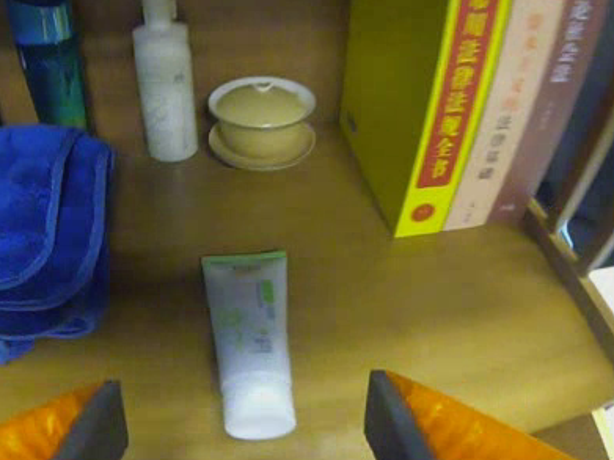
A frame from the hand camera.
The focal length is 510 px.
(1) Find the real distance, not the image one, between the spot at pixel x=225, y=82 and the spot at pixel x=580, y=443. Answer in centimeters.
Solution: about 45.8 centimeters
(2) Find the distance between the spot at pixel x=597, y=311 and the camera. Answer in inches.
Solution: about 14.5 inches
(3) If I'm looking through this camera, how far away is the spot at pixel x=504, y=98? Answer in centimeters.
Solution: about 33.0 centimeters
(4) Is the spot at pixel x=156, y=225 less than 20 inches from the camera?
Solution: yes
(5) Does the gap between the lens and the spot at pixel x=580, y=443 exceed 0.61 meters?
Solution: no
